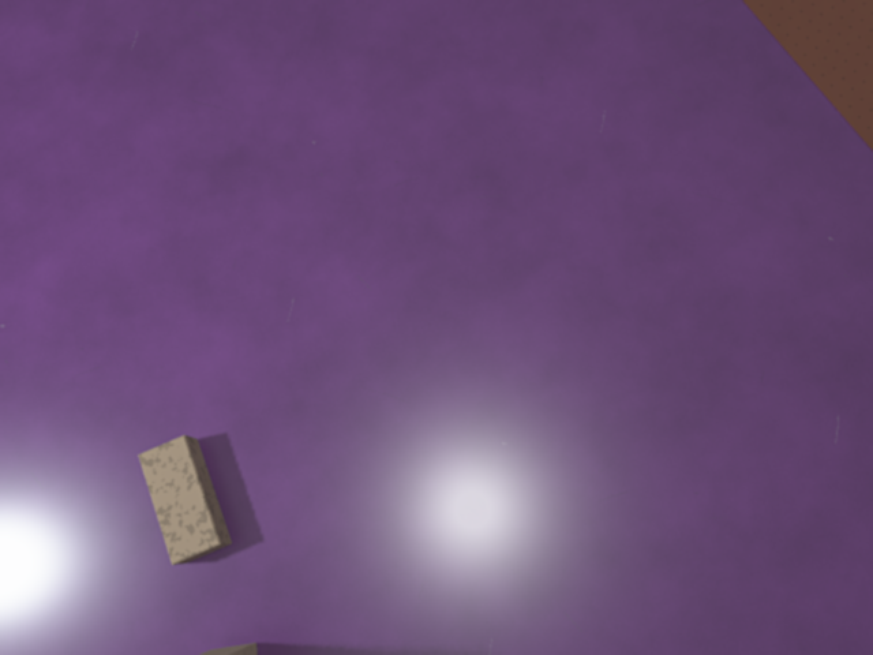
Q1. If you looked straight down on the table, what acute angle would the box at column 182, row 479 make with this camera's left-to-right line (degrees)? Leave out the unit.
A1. 67

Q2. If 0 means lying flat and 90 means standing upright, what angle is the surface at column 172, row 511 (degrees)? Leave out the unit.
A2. 0

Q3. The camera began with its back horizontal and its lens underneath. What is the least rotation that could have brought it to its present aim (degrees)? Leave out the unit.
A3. 15

